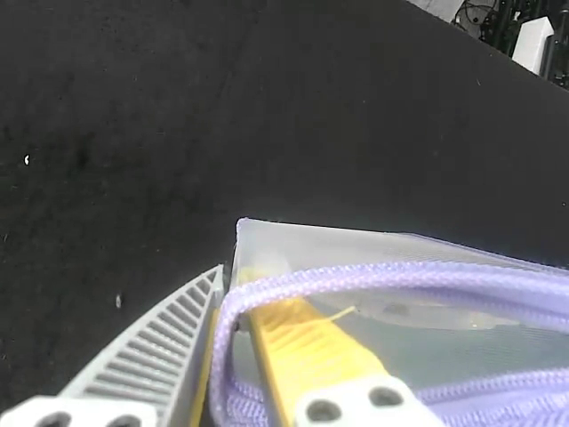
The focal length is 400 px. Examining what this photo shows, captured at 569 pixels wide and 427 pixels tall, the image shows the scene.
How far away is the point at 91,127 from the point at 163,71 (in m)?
0.071

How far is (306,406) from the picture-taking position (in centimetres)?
7.3

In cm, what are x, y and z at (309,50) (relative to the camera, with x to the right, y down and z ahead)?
(2.1, -14.1, 34.5)

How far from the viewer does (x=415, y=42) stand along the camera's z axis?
36.1cm

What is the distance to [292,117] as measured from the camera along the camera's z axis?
1.080 ft

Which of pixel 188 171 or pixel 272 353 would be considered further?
pixel 188 171

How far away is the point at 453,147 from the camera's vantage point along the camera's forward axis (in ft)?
1.132

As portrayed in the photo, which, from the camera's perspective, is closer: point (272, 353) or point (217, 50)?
point (272, 353)

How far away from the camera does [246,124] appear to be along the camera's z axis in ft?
1.055

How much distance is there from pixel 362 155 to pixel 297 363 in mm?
262

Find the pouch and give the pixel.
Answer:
(400, 293)

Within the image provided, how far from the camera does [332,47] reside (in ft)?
1.145

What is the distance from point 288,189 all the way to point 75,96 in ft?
0.576

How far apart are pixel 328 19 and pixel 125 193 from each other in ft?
0.747

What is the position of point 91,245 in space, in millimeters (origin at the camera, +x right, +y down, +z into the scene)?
(-135, 21, 281)

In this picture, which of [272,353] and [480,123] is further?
[480,123]

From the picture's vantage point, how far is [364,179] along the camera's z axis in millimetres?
327

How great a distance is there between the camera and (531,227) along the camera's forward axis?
1.100 feet
